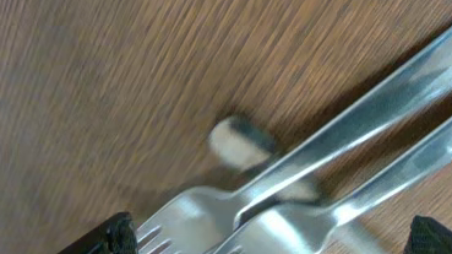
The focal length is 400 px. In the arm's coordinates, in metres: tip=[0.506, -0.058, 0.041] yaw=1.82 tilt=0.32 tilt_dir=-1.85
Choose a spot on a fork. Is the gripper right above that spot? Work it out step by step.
Fork: pixel (281, 241)
Going straight down, the gripper lands at: (308, 154)
Gap right in the image ≈ -0.009 m
Gap up in the image ≈ -0.037 m
Image right, in the arm's axes = (cos(yaw), sin(yaw)) = (cos(1.82), sin(1.82)) = (-0.247, 0.969)
Image up, in the arm's axes = (-sin(yaw), cos(yaw)) = (-0.969, -0.247)
Move = gap right × image right + gap up × image up = -0.009 × (-0.247, 0.969) + (-0.037) × (-0.969, -0.247) = (0.038, 0.000) m
Target = tip + move = (0.506, -0.058) + (0.038, 0.000) = (0.544, -0.058) m
Distance to move = √(0.038² + 0.000²) = 0.038 m
Lined up (within 0.02 m)? 0.038 ≥ 0.02, so no
